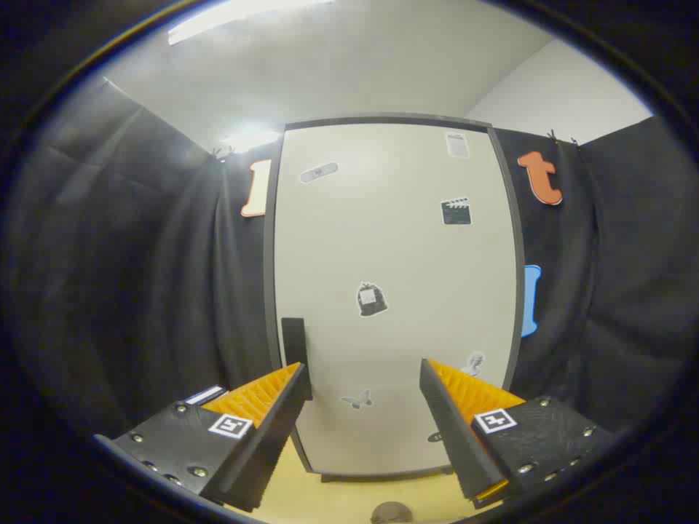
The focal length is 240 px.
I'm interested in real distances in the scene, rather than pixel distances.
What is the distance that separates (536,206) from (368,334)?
0.814 meters

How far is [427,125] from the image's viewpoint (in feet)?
0.980

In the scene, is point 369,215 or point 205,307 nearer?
point 369,215

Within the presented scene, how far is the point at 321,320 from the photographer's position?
29.8 centimetres

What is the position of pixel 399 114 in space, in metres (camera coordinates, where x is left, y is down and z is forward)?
(-0.074, -0.272, 0.306)

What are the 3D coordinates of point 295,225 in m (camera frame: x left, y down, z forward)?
(0.072, -0.056, 0.313)

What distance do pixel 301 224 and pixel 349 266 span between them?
91 mm

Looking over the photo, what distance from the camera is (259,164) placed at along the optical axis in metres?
0.874

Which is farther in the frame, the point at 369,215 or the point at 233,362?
the point at 233,362

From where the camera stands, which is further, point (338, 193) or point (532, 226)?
point (532, 226)

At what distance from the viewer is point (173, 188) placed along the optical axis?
0.677 m

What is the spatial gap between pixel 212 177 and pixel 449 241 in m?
1.039

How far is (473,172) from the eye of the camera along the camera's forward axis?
0.937 ft

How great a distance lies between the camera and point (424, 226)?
0.951 ft

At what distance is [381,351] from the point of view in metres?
0.285

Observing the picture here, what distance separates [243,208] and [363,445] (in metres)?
0.948

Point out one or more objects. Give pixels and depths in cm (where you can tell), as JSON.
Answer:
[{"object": "light wooden floor", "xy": [359, 495]}, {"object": "dark upright handle", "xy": [293, 340], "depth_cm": 29.1}, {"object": "clapperboard sticker", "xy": [456, 211], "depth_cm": 28.6}, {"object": "bag-shaped sticker", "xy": [370, 299], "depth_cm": 29.2}]

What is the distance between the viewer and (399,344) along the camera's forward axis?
0.930ft
